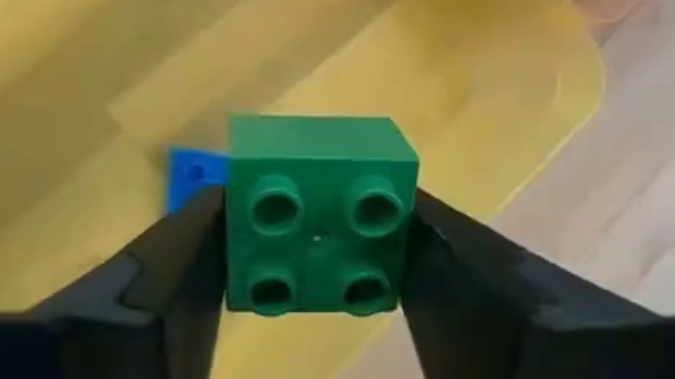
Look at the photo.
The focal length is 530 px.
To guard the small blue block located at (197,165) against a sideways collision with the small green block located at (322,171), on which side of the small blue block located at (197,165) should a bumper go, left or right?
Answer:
Right.
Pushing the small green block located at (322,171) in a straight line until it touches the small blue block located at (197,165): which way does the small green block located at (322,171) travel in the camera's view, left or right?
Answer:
Left.
